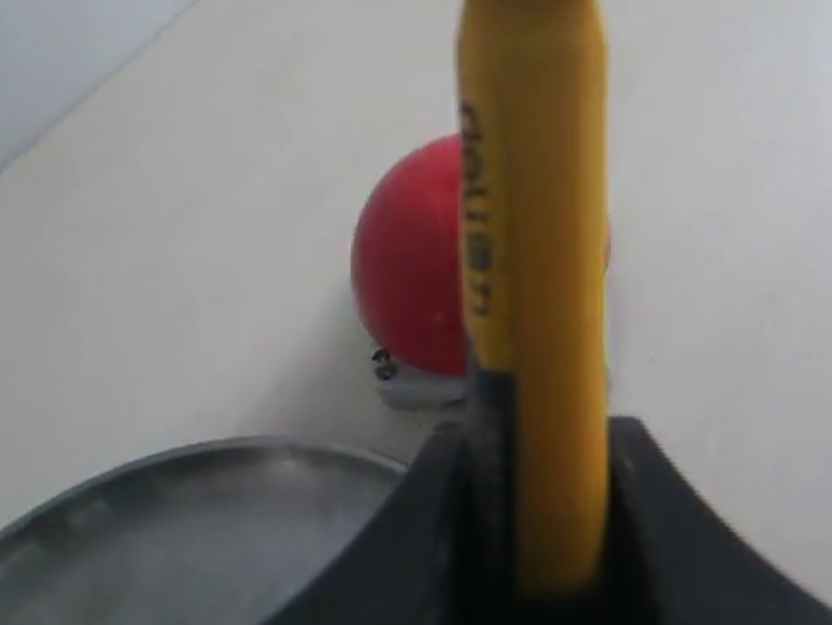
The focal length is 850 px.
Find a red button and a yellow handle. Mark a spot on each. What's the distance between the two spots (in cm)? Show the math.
Red button: at (409, 275), depth: about 26.0 cm
Yellow handle: at (529, 223), depth: about 7.3 cm
Gap in the image plane: about 3.7 cm
Depth gap = 26.0 - 7.3 = 18.7 cm
Straight-line distance = sqrt(gap in the image plane^2 + depth gap^2) = sqrt(3.7^2 + 18.7^2) = 19.1 cm
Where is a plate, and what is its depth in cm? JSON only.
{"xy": [133, 570], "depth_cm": 28.2}
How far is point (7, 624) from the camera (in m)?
0.279
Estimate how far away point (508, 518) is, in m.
0.084
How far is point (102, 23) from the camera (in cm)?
42.5
